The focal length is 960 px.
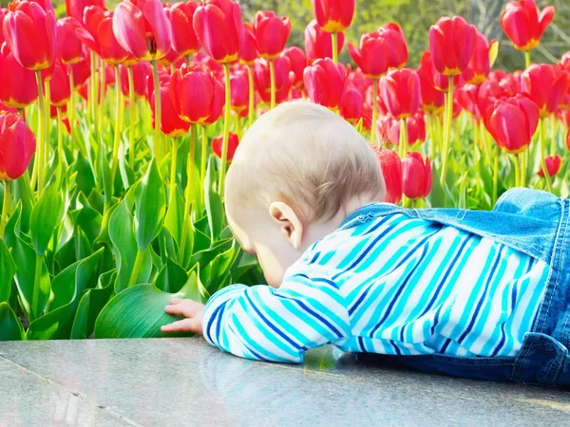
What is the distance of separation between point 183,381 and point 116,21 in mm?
1038

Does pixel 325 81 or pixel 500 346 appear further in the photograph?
pixel 325 81

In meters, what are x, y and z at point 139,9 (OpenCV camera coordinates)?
(-0.34, -0.48, 2.23)

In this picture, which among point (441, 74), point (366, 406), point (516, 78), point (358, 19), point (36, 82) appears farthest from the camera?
point (358, 19)

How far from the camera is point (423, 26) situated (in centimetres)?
2002

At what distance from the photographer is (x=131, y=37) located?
2.25 metres

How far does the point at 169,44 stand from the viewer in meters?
2.26

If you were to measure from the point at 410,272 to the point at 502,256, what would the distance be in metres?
0.17

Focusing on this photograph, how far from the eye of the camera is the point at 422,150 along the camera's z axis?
439 cm

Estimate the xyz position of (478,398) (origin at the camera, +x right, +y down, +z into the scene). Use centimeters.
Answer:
(33, 31, 162)

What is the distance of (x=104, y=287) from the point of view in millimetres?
1951

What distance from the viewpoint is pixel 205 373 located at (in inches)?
65.1

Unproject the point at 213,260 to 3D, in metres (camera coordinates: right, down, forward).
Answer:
(-0.16, 0.10, 2.08)

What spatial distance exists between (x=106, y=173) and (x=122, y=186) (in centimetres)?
21

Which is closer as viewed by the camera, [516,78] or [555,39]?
[516,78]

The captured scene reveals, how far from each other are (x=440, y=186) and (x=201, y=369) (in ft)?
3.96

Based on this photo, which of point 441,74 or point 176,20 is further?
point 441,74

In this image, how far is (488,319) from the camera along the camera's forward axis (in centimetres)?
171

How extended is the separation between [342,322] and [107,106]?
454cm

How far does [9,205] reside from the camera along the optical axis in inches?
87.6

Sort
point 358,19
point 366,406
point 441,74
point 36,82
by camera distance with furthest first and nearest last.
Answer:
point 358,19, point 441,74, point 36,82, point 366,406

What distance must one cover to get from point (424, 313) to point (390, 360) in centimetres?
17

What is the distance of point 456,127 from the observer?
17.6 ft
